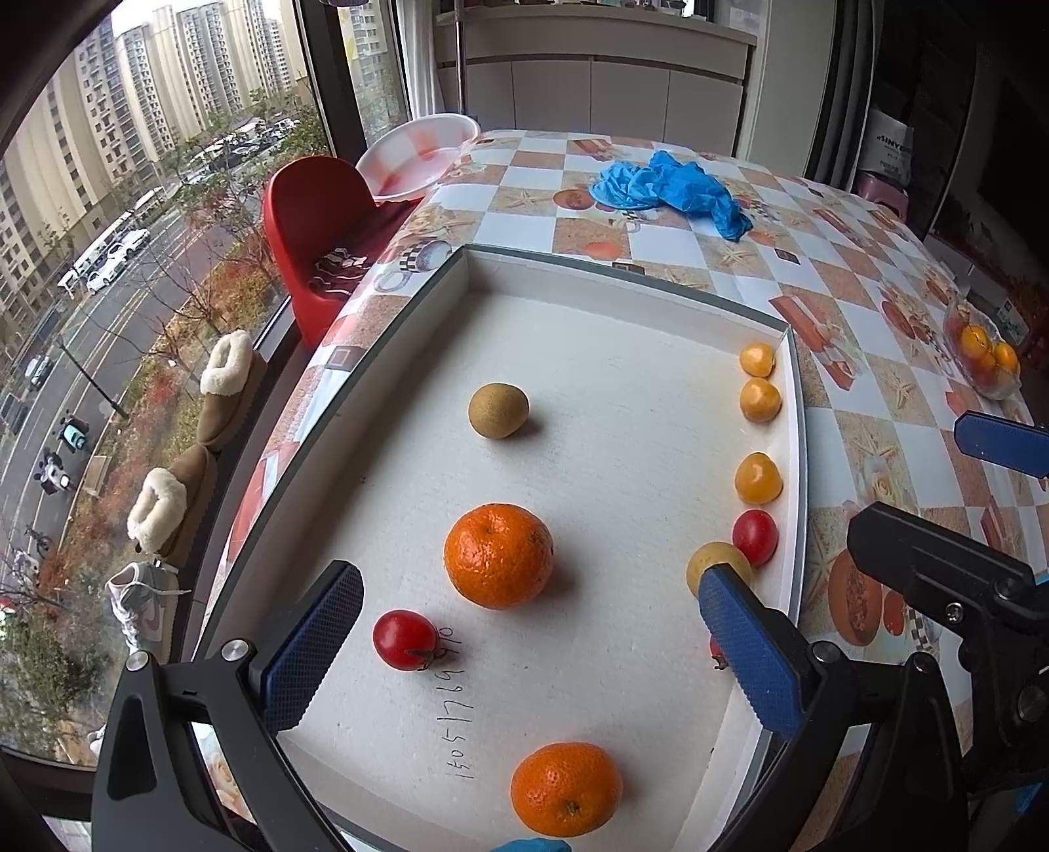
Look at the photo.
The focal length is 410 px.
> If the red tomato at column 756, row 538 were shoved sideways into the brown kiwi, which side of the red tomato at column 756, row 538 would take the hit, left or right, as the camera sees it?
left
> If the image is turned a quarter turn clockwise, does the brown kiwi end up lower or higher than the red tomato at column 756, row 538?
higher
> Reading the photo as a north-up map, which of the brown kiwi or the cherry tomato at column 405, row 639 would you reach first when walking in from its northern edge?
the brown kiwi
